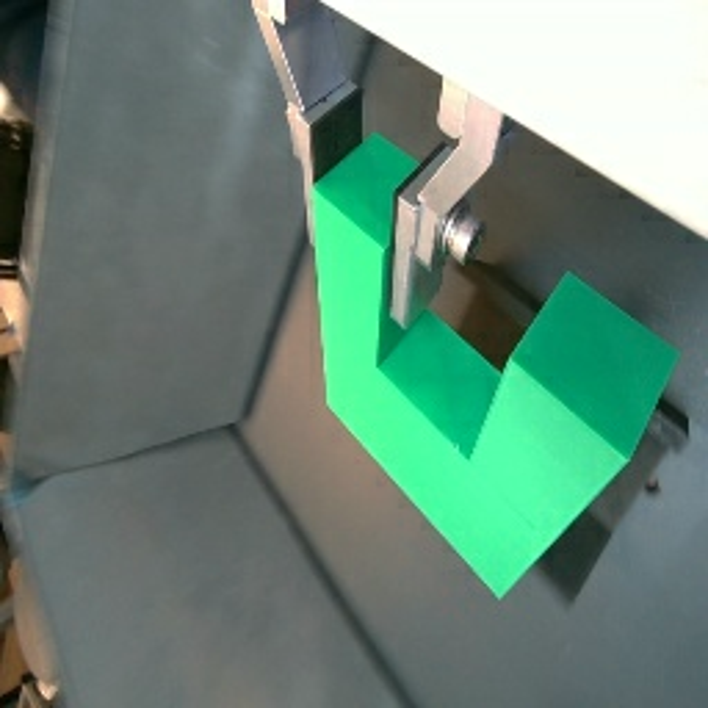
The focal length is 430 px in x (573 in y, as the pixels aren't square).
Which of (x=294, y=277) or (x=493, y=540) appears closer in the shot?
(x=493, y=540)

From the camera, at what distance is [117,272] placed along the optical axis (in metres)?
0.368

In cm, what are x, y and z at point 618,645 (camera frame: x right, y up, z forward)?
(14.9, -12.0, 23.4)

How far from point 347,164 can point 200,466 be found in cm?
33.4

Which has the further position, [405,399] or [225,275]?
[225,275]

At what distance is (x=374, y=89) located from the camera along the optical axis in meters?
0.320

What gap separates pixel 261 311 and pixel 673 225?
292mm

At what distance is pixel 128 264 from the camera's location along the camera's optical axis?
367 mm

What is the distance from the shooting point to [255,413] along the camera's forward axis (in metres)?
0.412

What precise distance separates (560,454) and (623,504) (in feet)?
0.502

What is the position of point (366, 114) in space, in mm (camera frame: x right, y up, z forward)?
(15, 136, 326)

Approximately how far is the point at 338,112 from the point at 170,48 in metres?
0.251

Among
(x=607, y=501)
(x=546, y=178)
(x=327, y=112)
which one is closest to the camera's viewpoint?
(x=327, y=112)

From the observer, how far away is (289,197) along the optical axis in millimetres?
350

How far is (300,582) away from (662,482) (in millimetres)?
261

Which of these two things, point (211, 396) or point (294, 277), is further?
point (211, 396)

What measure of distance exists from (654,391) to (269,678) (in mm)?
319

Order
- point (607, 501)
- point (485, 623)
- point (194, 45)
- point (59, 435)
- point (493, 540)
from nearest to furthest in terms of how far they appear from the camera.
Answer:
1. point (493, 540)
2. point (607, 501)
3. point (485, 623)
4. point (194, 45)
5. point (59, 435)

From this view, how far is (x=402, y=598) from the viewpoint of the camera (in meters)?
0.318

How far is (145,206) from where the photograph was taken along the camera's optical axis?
35.1cm

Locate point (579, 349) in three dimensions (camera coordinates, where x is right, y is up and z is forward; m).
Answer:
(0.059, 0.001, 0.108)

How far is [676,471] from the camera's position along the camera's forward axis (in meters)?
0.217

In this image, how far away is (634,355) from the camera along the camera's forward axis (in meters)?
0.106
